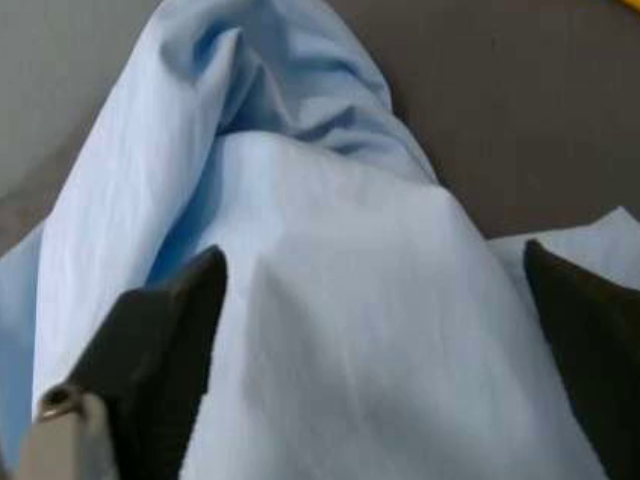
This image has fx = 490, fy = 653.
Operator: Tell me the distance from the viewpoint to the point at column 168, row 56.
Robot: Maybe 19.0 centimeters.
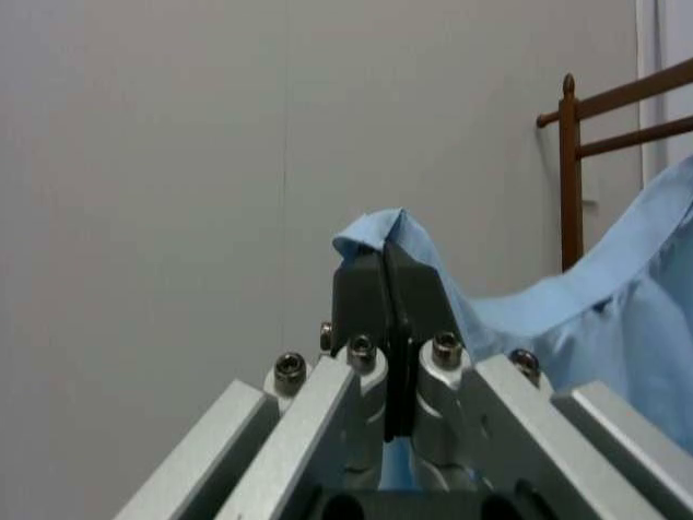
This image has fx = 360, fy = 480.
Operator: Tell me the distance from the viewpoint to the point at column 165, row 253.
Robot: Maybe 61.4 centimeters.
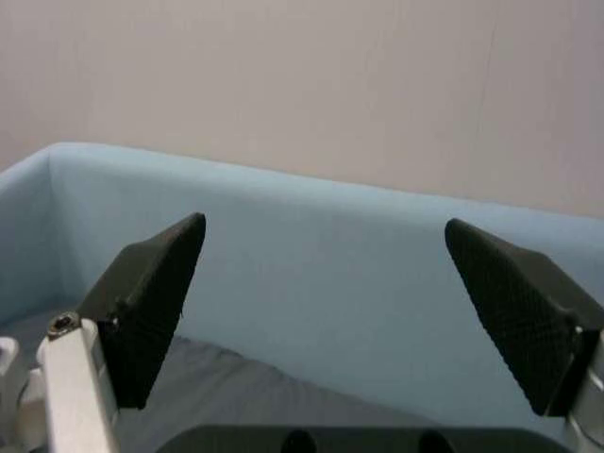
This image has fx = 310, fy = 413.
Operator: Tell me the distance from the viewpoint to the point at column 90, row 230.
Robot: Maybe 92.5 centimeters.
